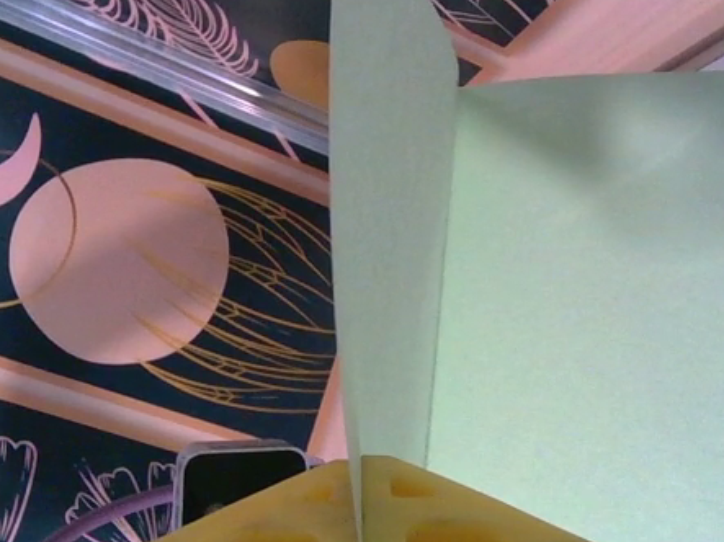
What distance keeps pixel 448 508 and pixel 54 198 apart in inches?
30.74

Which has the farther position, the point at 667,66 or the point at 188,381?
the point at 188,381

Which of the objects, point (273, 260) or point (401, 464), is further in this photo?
point (273, 260)

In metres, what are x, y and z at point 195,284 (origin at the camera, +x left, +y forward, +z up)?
(0.206, 0.791, -0.017)

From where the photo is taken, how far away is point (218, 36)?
744mm

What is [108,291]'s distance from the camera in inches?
29.77

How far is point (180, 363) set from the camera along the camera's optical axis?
2.520ft

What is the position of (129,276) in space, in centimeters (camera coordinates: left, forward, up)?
(27.9, 76.7, -0.7)

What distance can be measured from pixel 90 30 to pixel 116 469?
1.726 ft

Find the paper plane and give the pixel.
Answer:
[639, 348]

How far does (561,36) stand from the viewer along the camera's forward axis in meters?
0.58

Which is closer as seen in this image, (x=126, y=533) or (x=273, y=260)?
(x=126, y=533)

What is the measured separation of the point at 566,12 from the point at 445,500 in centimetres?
56.2

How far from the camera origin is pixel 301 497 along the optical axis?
7.9 centimetres

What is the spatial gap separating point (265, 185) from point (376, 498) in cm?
78.6

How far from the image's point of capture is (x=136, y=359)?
75.2 centimetres

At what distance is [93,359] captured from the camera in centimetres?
73.6

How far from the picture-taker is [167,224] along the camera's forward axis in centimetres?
79.3
